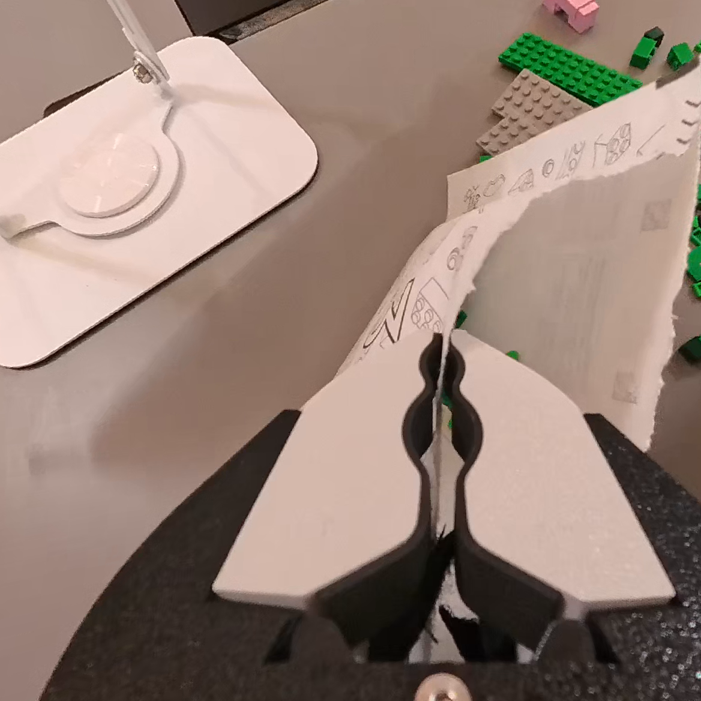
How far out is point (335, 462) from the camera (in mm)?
85

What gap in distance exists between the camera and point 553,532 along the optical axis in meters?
0.067

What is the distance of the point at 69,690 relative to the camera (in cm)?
5.9

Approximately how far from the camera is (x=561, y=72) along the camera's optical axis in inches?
11.60

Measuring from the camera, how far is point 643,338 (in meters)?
0.120

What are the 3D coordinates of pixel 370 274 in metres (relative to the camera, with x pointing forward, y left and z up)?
(0.281, -0.016, 0.042)

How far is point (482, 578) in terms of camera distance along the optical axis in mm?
66

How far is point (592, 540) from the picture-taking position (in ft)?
0.211

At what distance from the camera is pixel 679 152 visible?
0.120m

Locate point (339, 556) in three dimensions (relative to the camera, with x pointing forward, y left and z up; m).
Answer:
(0.069, 0.001, -0.029)

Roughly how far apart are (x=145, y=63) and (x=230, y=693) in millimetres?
375

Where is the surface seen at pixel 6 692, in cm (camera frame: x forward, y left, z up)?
(24.6, 15.0, -15.7)

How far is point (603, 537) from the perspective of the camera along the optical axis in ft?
0.211
